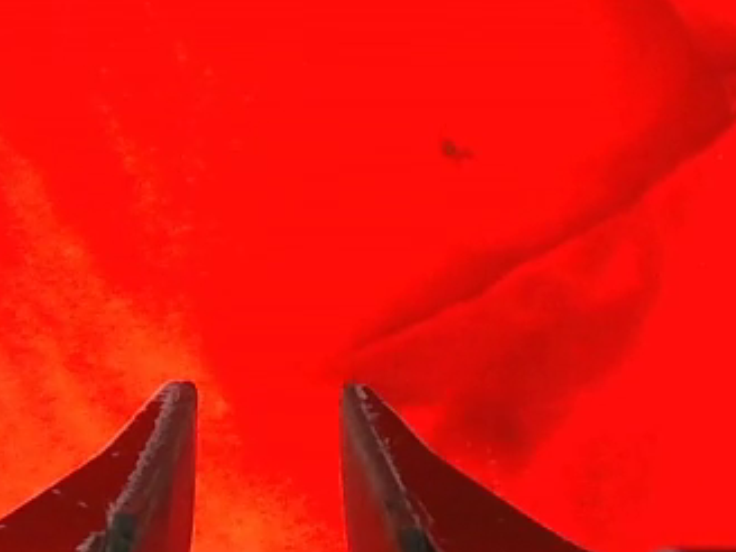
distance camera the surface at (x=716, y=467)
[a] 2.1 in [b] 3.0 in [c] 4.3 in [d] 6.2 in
[d]

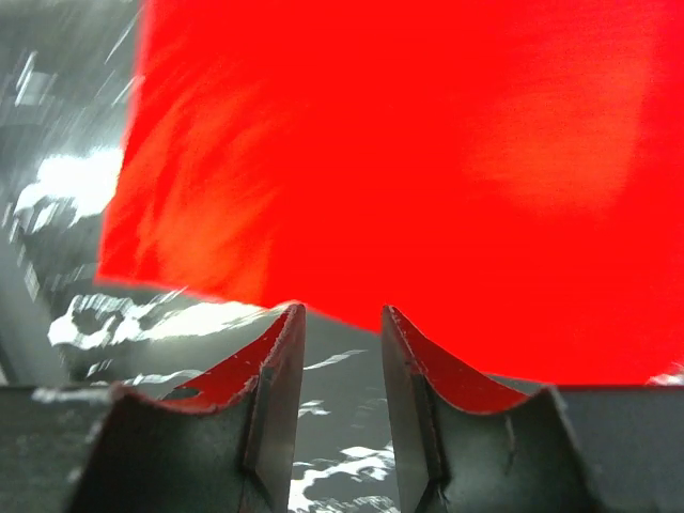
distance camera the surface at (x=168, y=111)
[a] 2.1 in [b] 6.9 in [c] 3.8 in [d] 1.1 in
[b]

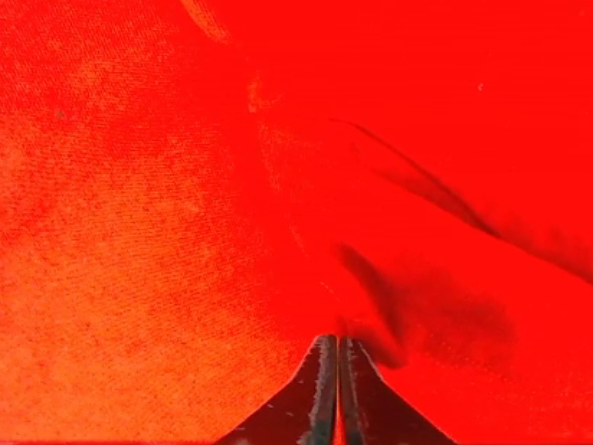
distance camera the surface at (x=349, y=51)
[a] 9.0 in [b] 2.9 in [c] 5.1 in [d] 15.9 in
[c]

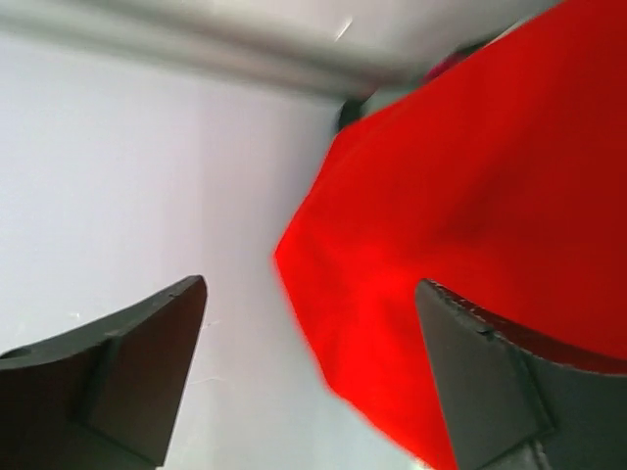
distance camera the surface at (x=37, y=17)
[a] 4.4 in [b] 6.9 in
[b]

